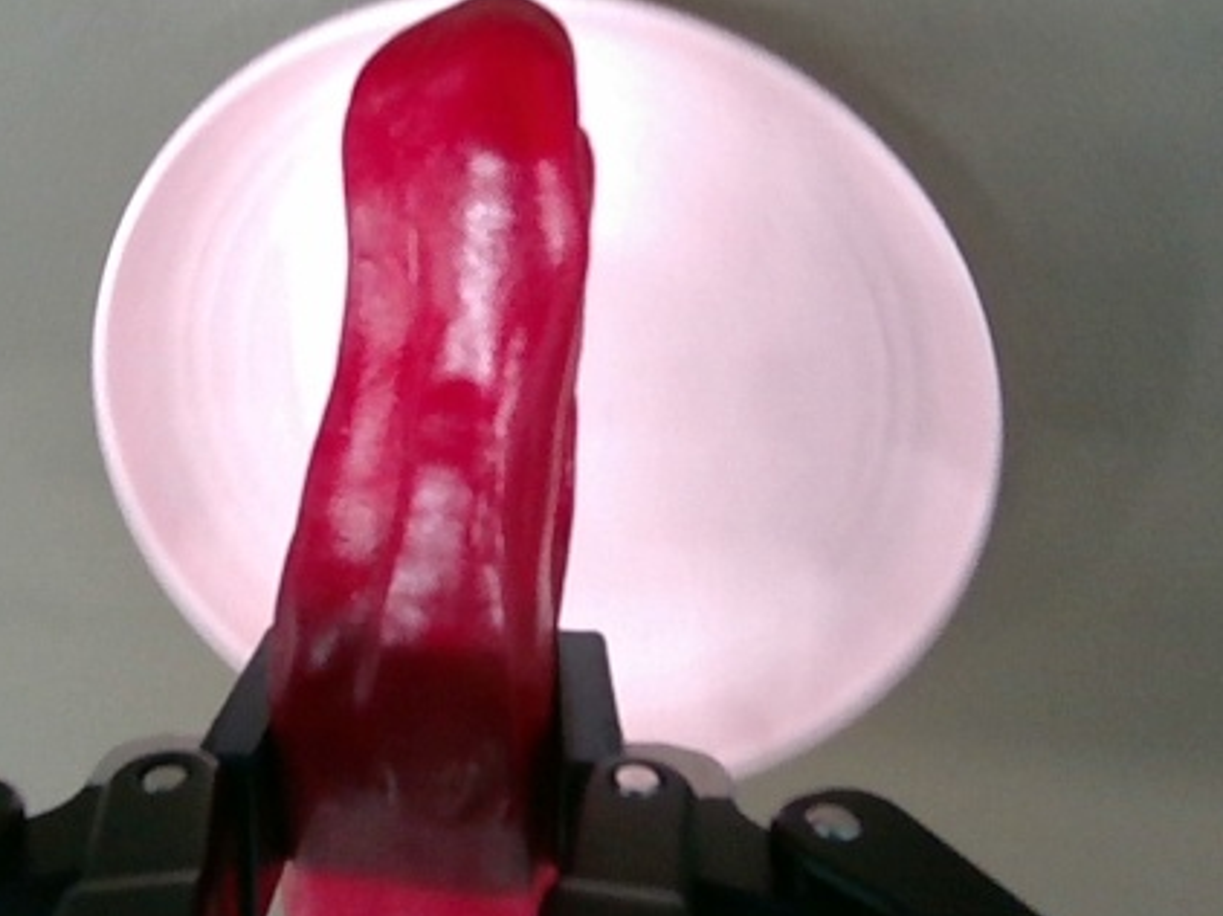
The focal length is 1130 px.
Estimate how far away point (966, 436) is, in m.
0.236
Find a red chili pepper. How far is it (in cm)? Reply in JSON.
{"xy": [412, 688], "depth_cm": 12.1}
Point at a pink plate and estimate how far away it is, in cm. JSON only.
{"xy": [792, 398], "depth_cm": 25.2}
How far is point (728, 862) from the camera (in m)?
0.110
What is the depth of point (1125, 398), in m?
0.246
